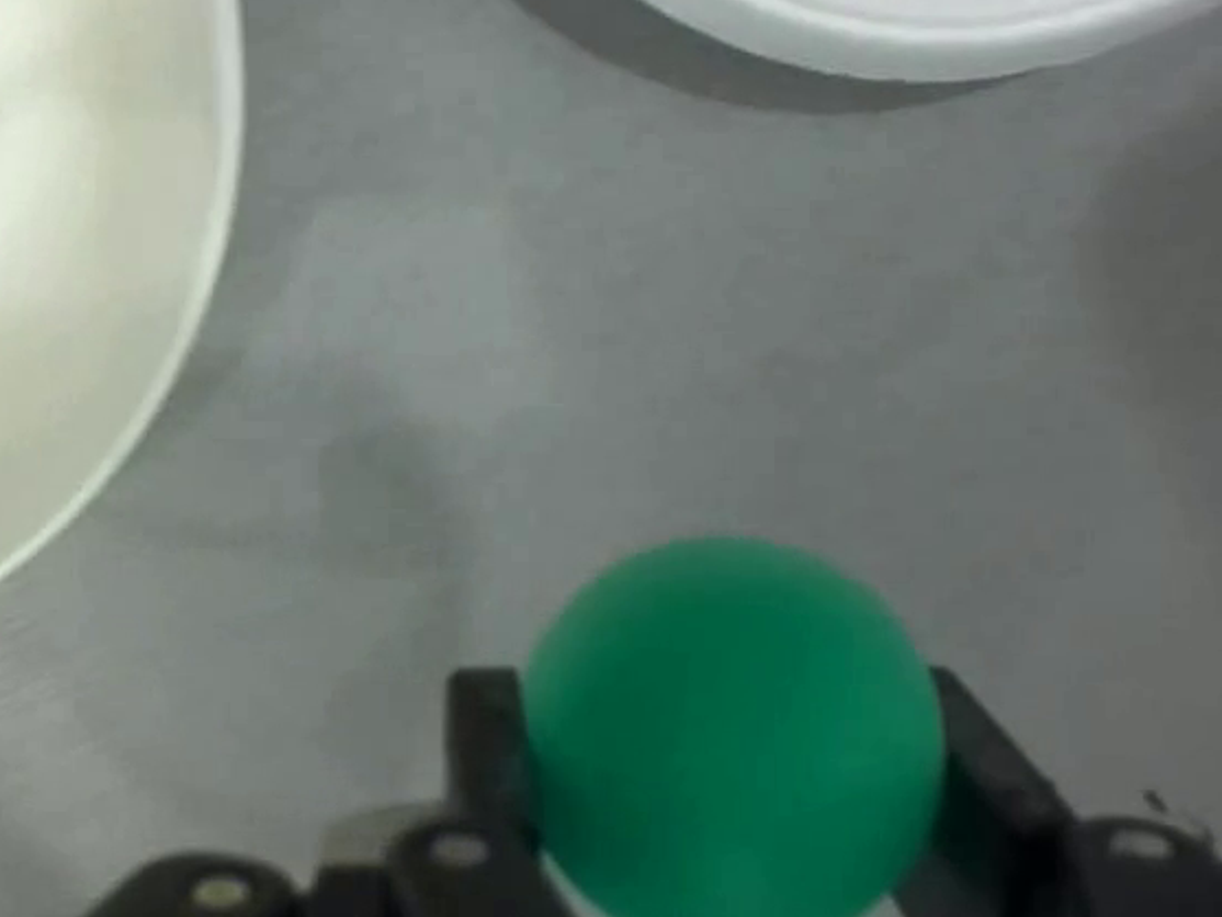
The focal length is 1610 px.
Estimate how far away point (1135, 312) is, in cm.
34.7
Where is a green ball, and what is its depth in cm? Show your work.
Location: (733, 722)
Endpoints: (532, 765), (940, 727)
Size in the image = √((940 − 532)² + (765 − 727)²) = 410 px
True size ≈ 3.7 cm
Distance = focal length × true size ÷ size in the image = 1610 × 3.7 ÷ 410 = 14.5 cm
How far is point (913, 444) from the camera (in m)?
0.36
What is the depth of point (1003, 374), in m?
0.35
